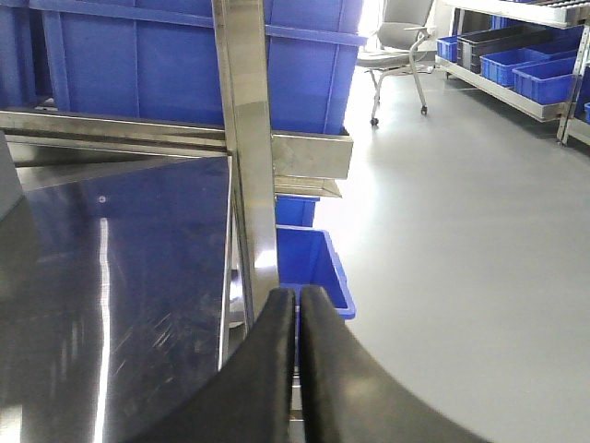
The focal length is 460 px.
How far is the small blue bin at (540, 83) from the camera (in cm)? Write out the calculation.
Physical size ≈ 35.7 cm
Edges: (514, 88), (571, 79)
Size in pixels = √((571 − 514)² + (88 − 79)²) = 58 px
Depth = focal length × physical size ÷ size in pixels = 460 × 35.7 ÷ 58 = 283.1 cm
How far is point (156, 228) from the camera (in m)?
0.460
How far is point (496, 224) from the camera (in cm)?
196.6
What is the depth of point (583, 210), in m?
2.050
